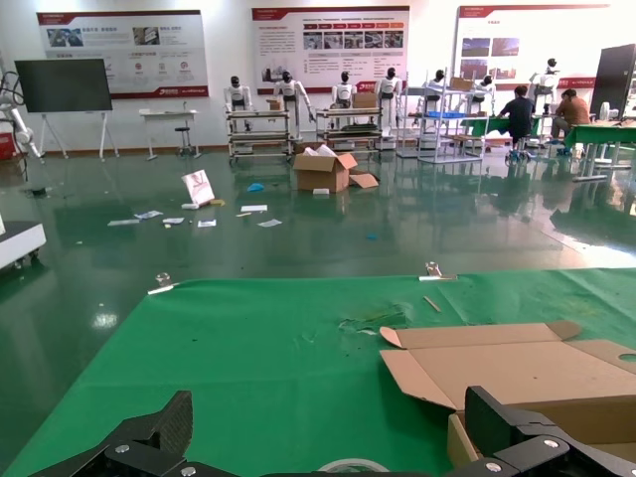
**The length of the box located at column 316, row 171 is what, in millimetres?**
574 mm.

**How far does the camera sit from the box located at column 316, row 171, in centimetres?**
424.2 cm.

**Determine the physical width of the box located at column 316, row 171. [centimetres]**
33.9 cm.

